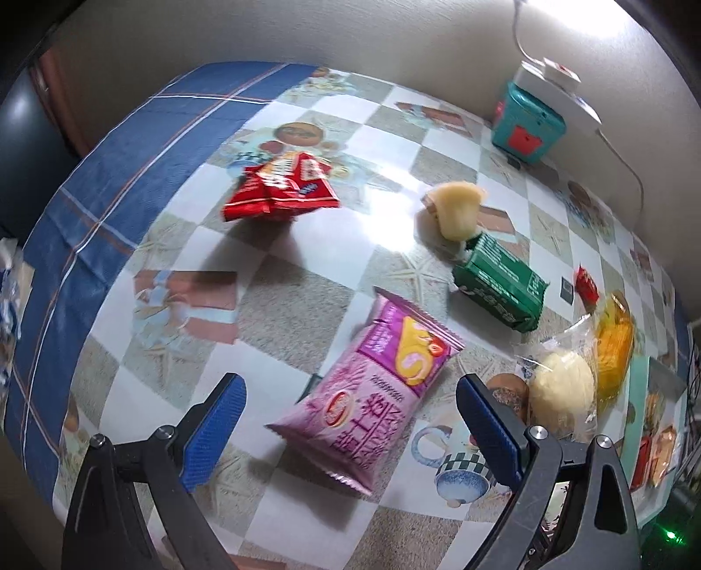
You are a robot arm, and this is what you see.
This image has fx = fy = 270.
1. From the camera's point of view, is the green packet seen at (500,280) or the teal box seen at (526,126) farther away?
The teal box
2. State how much farther from the camera the jelly cup seen at (458,210) is than the spot at (428,322). In millimetres, please.
About 27 mm
3. Which has the larger distance to the camera, the red packet seen at (281,188) or the spot at (415,234)?
The spot at (415,234)
4. Tell me if the spot at (253,480) is beyond 60 mm from the camera.
Yes
5. What's the camera depth reading for the spot at (503,105), in millimetres?
About 227 mm
6. How do the spot at (444,192) and the pink snack packet seen at (373,395) compare, which is closer to the camera?
The pink snack packet seen at (373,395)
7. The spot at (309,87) — depth, in millimetres?
About 268 mm
